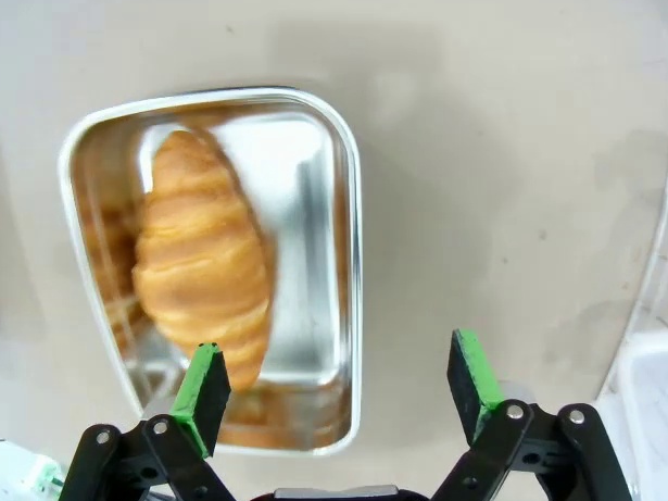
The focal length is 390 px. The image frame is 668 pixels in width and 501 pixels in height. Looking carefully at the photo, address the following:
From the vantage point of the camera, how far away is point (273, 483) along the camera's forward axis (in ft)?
0.979

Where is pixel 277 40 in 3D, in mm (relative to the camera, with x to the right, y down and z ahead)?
(-26, -99, 168)

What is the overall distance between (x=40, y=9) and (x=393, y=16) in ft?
0.672

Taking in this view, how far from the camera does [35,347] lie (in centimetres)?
25.5

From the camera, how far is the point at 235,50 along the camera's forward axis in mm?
170

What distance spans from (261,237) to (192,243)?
1.75 inches

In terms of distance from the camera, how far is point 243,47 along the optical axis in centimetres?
16.9

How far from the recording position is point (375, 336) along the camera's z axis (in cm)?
23.2

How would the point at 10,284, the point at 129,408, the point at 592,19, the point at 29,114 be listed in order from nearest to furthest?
1. the point at 592,19
2. the point at 29,114
3. the point at 10,284
4. the point at 129,408

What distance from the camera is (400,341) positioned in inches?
9.17

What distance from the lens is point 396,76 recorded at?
17.3 cm

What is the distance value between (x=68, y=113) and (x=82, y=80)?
0.070 ft

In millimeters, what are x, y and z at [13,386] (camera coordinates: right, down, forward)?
(-316, 133, 280)

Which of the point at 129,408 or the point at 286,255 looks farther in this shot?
the point at 129,408

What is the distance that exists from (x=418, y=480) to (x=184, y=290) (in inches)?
10.01

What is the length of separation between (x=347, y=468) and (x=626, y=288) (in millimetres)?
250

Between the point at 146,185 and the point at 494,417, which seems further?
the point at 146,185

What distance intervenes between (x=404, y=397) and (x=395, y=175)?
0.149m

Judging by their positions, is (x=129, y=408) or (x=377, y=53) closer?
(x=377, y=53)

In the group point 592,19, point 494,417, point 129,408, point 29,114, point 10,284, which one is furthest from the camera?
point 129,408

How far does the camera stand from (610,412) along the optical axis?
15.8cm

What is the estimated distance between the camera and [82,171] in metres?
0.148

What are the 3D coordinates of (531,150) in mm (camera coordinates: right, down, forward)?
(103, -52, 184)
